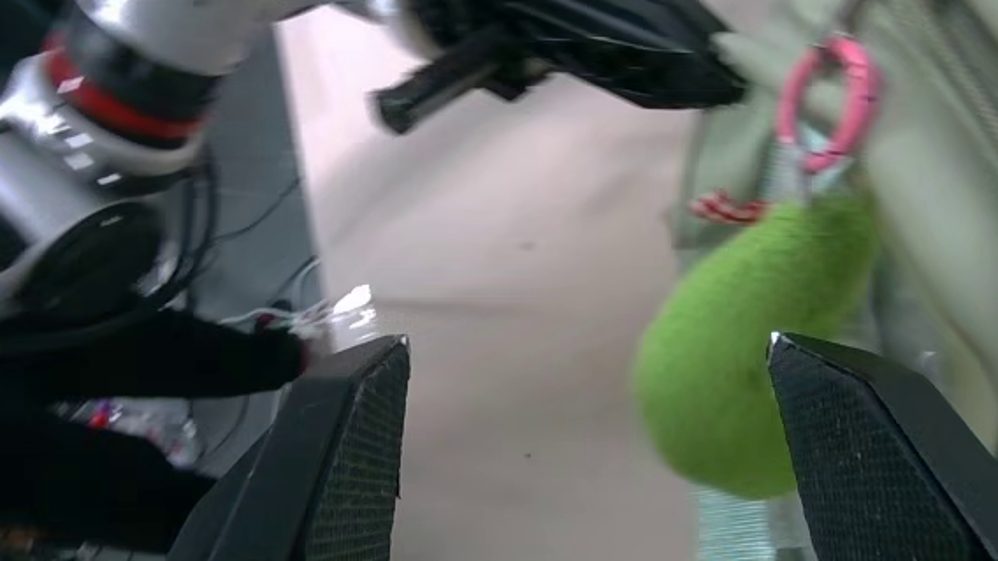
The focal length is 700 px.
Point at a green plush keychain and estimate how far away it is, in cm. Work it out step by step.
Pixel: (795, 273)
Edge pixels: (694, 481), (794, 203)
Apparent span = sqrt((794 - 694)**2 + (481 - 203)**2) = 295 px
Physical span ~ 5.2 cm
Depth = focal length * physical span / apparent span = 700 * 5.2 / 295 = 12.3 cm
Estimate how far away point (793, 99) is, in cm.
12.5
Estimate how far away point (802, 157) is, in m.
0.120
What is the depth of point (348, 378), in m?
0.079
